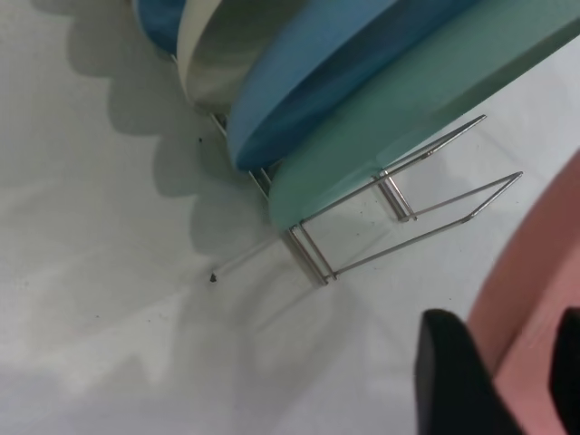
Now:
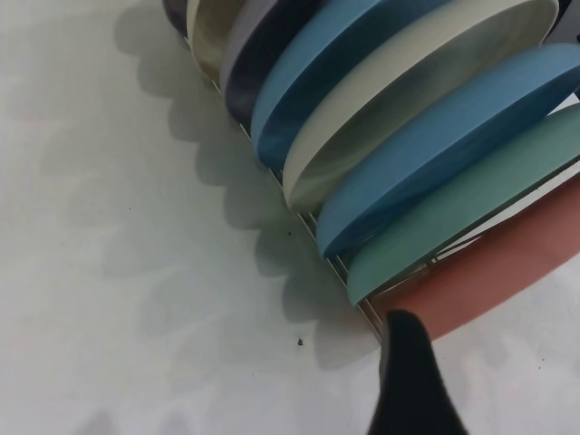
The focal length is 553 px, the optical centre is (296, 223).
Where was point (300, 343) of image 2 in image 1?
[213, 280]
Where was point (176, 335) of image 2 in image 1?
[40, 273]
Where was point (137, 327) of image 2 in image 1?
out of view
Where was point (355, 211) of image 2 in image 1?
[268, 103]
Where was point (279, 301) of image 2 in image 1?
[186, 226]
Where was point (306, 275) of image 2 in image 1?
[223, 193]
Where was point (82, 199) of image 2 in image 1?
out of view
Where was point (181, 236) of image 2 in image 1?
[47, 143]
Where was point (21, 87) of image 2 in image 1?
out of view
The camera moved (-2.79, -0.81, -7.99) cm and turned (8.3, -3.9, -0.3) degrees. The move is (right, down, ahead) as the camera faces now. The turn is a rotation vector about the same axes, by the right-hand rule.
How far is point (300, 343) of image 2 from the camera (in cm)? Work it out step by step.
Match in image 1: (213, 280)
Lens distortion: small
With the camera's turn undone = (213, 280) rotated by (-8.3, 3.9, 0.3) degrees = (249, 362)
Disparity in x = 249 - 300 = -51 px
Pixels from centre = 249 - 296 = -47 px
Depth = (focal length * move right - pixels from centre * move ahead) / disparity = (553 * (-2.79) - (-47) * (-7.99)) / (-51) = (-1542.87 - 375.53) / (-51) = -1918.4 / (-51) = 37.6 cm
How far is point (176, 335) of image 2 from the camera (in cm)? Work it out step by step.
Match in image 1: (40, 273)
Lens distortion: small
With the camera's turn undone = (40, 273) rotated by (-8.3, 3.9, 0.3) degrees = (79, 352)
Disparity in x = 79 - 176 = -97 px
Pixels from centre = 79 - 296 = -217 px
Depth = (focal length * move right - pixels from centre * move ahead) / disparity = (553 * (-2.79) - (-217) * (-7.99)) / (-97) = (-1542.87 - 1733.83) / (-97) = -3276.7 / (-97) = 33.8 cm
